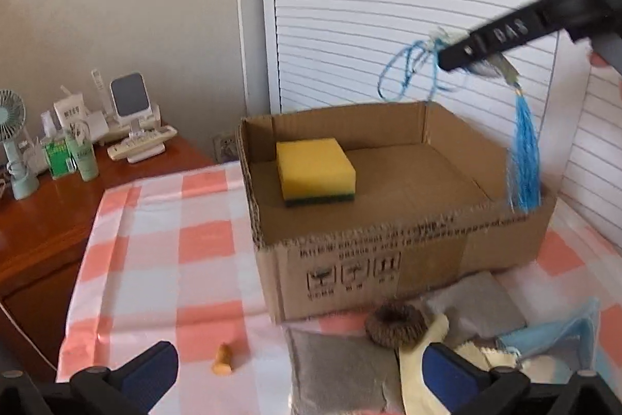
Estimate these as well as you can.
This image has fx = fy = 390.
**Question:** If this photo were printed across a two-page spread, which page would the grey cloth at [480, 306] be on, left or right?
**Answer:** Right

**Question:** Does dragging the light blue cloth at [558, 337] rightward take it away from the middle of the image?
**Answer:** Yes

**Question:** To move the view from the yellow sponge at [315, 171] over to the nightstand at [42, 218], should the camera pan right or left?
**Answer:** Left

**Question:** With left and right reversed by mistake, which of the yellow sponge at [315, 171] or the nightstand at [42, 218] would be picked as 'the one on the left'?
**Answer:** The yellow sponge

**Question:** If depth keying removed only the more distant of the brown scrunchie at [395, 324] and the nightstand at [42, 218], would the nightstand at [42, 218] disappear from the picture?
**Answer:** Yes

